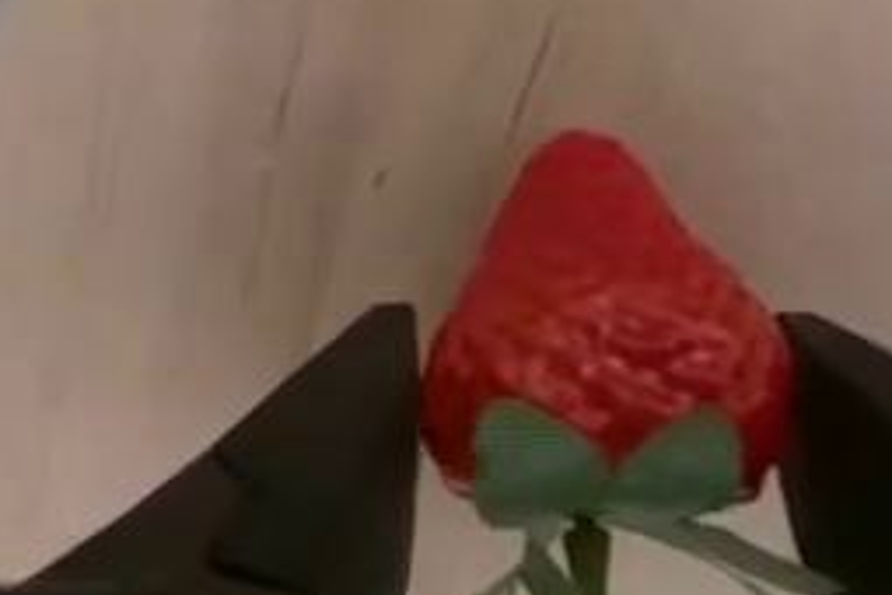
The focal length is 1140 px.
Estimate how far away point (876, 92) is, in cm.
11.6
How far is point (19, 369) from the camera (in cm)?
12.3
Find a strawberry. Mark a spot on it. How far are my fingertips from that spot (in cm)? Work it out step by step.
Where the fingertips would meet: at (578, 361), depth ≈ 10.9 cm
Strawberry: at (610, 369), depth ≈ 9.2 cm
Ahead = object depth - fingertip depth = 9.2 - 10.9 = -1.7 cm
Right of the fingertips ≈ 0.1 cm
Down from the fingertips ≈ -0.2 cm
Distance = sqrt(ahead^2 + right^2 + down^2) = sqrt((-1.7)^2 + 0.1^2 + (-0.2)^2) = 1.7 cm
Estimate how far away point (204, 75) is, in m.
0.117
